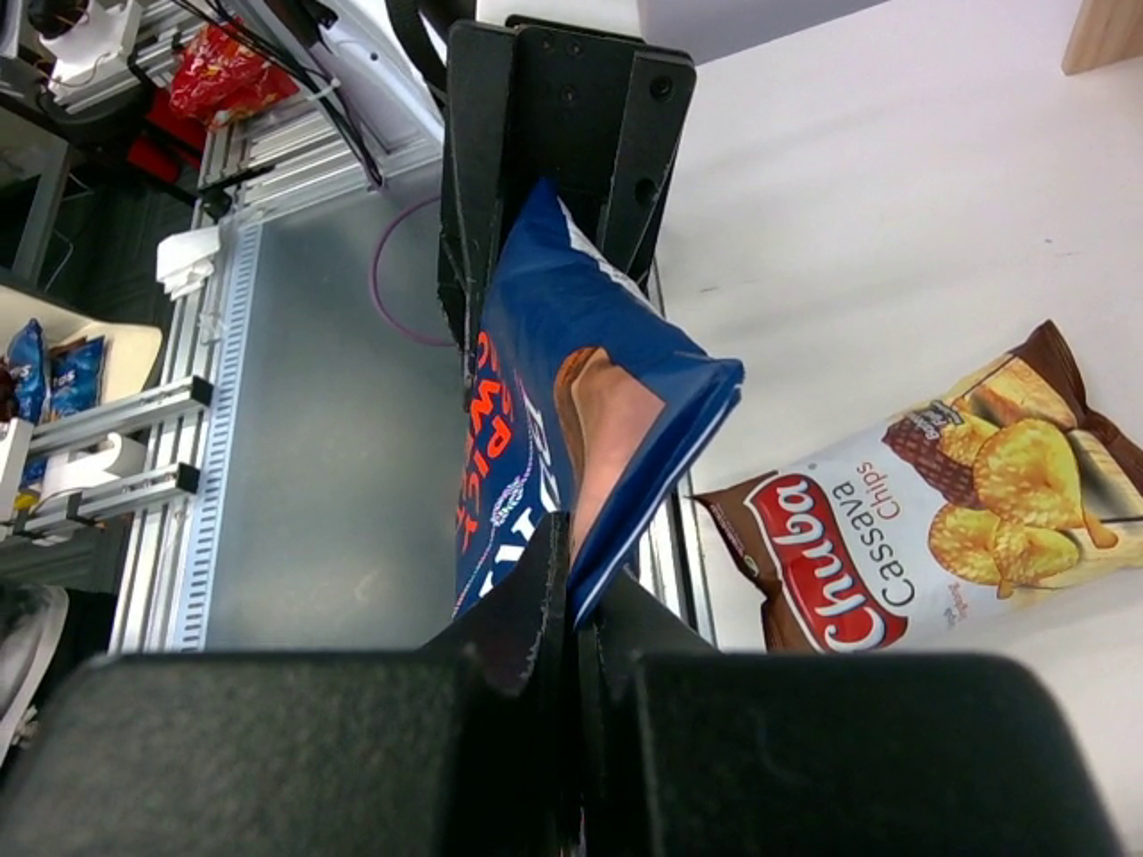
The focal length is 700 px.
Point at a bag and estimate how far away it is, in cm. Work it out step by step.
Position in the image: (977, 504)
Edge pixels: (889, 418), (988, 614)
Size in the image = √((988 - 889)² + (614 - 418)²) = 220 px
Physical size ≈ 13.7 cm
Distance = focal length × physical size / size in the image = 700 × 13.7 / 220 = 43.6 cm
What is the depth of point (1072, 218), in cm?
54.7
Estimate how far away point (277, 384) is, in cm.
77.4
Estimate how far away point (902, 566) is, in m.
0.42
